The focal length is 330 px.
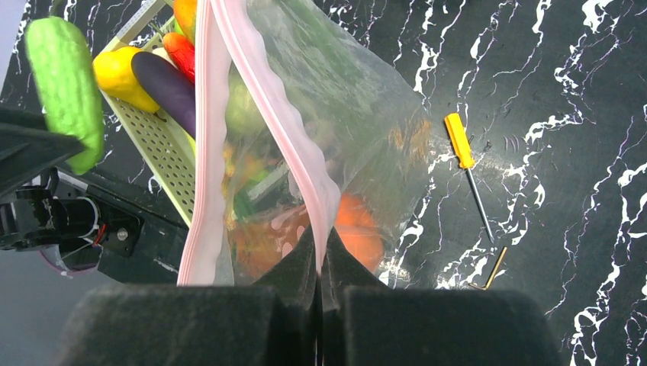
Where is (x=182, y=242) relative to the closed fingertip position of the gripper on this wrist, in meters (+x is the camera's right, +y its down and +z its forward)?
(-0.210, 0.069, 0.358)

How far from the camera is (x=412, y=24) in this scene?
42.7 cm

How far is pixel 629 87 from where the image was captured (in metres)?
0.369

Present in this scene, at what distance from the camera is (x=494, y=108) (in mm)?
402

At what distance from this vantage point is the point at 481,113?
15.97 inches

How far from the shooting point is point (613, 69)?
0.373 meters

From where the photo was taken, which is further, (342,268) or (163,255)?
(163,255)

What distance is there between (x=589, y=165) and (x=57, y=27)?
544 millimetres

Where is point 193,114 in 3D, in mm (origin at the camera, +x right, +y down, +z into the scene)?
(-145, -79, 365)

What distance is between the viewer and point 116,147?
1.765 feet

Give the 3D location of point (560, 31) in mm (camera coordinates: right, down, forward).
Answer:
(279, -183, 386)

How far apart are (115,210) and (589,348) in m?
0.671

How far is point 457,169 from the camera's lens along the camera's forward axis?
0.411 metres

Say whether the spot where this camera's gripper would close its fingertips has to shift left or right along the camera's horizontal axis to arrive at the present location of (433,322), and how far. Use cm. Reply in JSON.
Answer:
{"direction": "right", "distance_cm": 1.9}

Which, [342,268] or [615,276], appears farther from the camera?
[615,276]

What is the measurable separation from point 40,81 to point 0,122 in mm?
45

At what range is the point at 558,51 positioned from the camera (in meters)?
0.386

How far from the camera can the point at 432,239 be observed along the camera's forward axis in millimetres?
418

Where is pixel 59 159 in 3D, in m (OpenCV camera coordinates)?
(-0.223, -0.022, 0.275)

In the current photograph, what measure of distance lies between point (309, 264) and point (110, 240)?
1.828ft

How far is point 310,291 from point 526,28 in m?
0.456

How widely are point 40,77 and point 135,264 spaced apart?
0.343m

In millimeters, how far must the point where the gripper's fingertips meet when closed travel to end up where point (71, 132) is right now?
252

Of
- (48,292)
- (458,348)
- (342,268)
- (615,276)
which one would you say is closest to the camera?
(458,348)

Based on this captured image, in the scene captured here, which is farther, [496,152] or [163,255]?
[163,255]

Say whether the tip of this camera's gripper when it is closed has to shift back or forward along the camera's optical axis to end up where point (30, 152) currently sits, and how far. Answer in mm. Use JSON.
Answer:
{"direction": "forward", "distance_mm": 109}

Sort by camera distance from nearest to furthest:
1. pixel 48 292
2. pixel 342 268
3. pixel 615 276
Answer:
pixel 342 268 < pixel 615 276 < pixel 48 292
